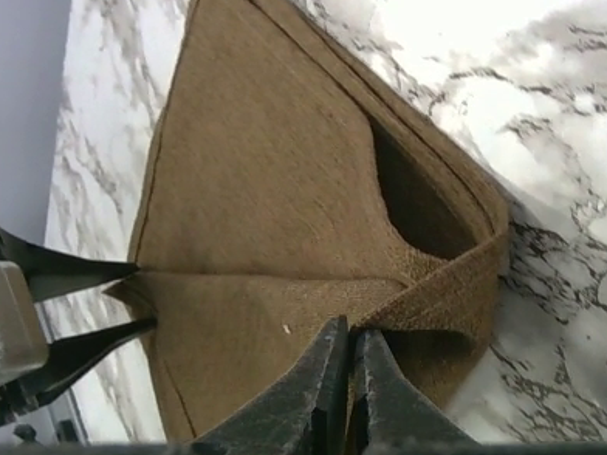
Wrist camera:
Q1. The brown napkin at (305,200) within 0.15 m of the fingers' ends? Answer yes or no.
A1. yes

